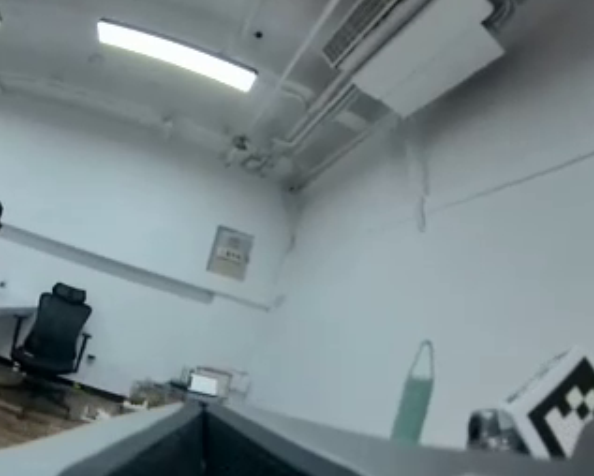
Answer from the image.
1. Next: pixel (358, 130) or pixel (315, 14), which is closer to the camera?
Pixel (315, 14).
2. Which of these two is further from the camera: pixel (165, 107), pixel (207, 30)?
Pixel (165, 107).
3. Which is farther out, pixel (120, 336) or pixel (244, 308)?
Pixel (244, 308).
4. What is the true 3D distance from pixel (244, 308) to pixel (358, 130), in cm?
Roughly 210cm.
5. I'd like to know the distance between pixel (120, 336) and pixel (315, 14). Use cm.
Roughly 325cm.
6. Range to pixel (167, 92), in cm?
Roughly 249cm.
